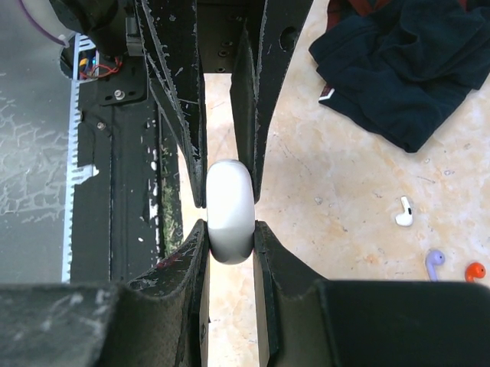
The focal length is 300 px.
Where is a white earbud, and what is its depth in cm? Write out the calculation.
Pixel: (403, 219)
Endpoints: (404, 196), (404, 225)
Size in pixels = 225 - 196 = 29 px
Real size ≈ 3.2 cm
Distance = focal length · real size / size in pixels = 300 · 3.2 / 29 = 33.1 cm
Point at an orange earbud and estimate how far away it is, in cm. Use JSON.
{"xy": [475, 271], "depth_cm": 29.4}
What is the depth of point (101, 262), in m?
0.36
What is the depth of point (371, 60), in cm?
33.4
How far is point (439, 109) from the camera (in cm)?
31.7
